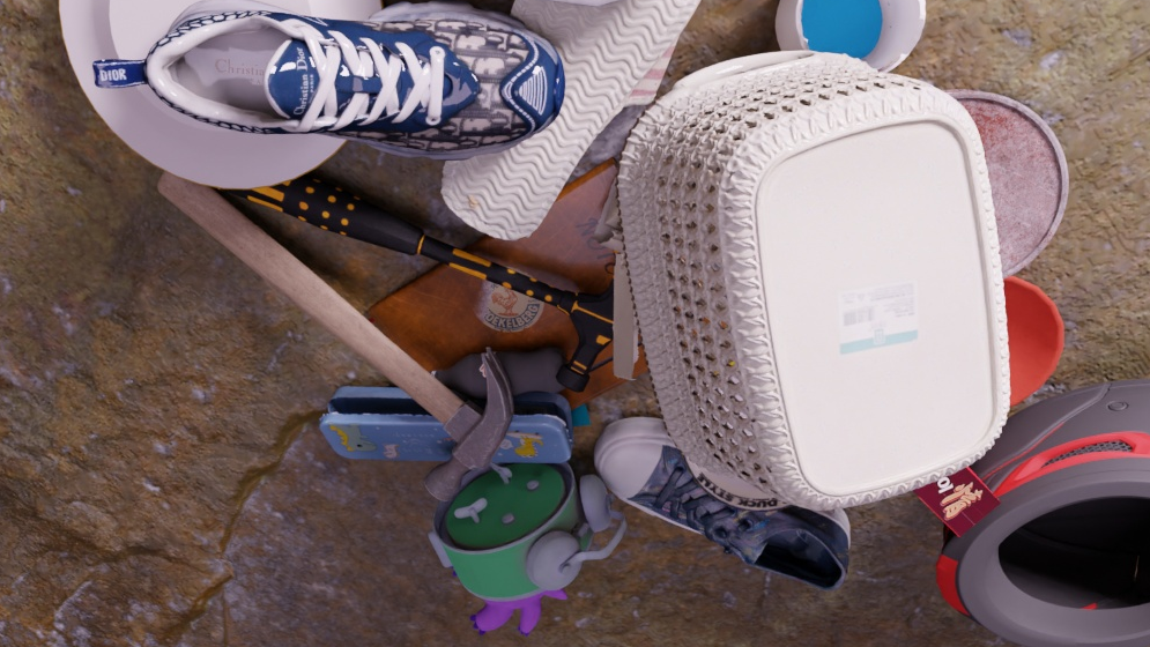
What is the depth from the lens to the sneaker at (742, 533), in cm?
87.1
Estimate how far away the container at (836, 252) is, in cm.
57.6
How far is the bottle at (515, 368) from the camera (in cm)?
83.2
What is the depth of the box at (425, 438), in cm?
86.3
